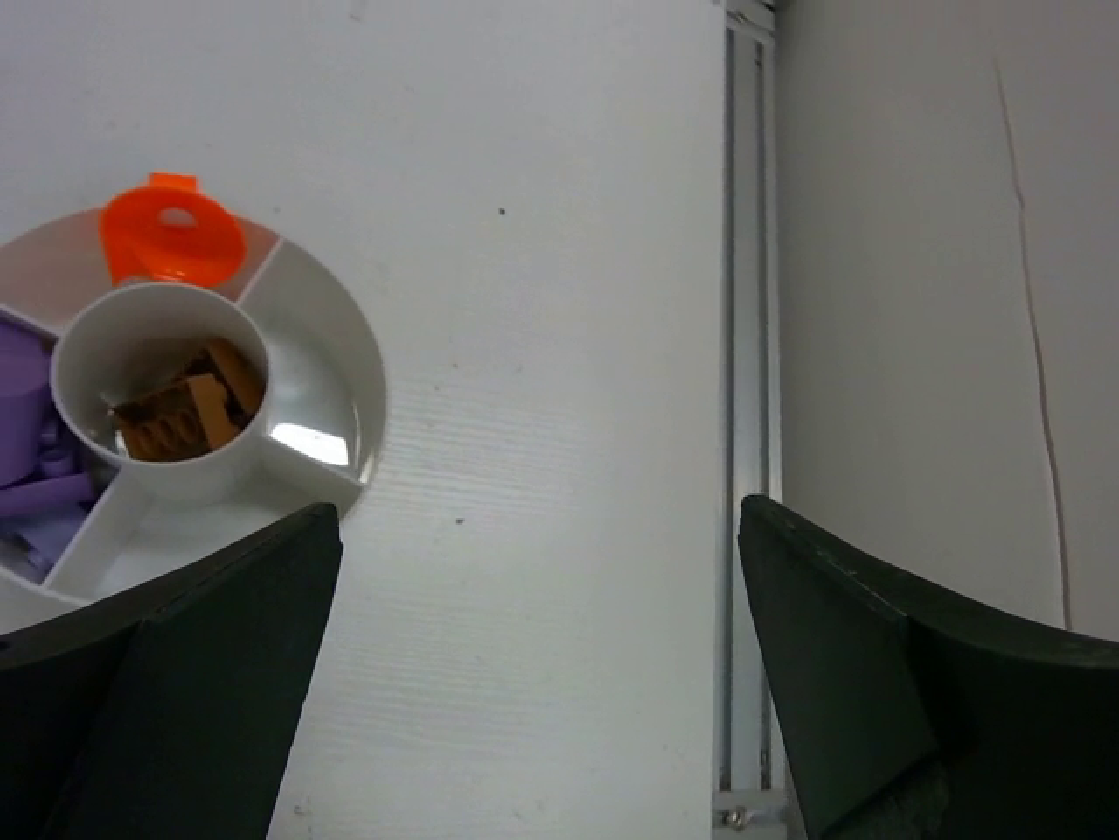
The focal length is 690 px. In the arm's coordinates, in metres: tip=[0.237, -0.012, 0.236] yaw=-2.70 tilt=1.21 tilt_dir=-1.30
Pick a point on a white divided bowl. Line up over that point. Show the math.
White divided bowl: pixel (324, 433)
Spot straight below the gripper: (378, 586)
Offset right in the picture ~ -0.033 m
Offset up in the picture ~ 0.070 m
Picture right, in the arm's axes = (cos(yaw), sin(yaw)) = (cos(-2.70), sin(-2.70)) = (-0.904, -0.427)
Picture up, in the arm's axes = (-sin(yaw), cos(yaw)) = (0.427, -0.904)
Move = offset right * picture right + offset up * picture up = -0.033 * (-0.904, -0.427) + 0.070 * (0.427, -0.904) = (0.060, -0.049) m
New position = tip + move = (0.237, -0.012) + (0.060, -0.049) = (0.297, -0.061) m
Length of the move = sqrt(0.060**2 + (-0.049)**2) = 0.077 m
Lined up before the move (within 0.02 m)? 0.077 >= 0.02, so no
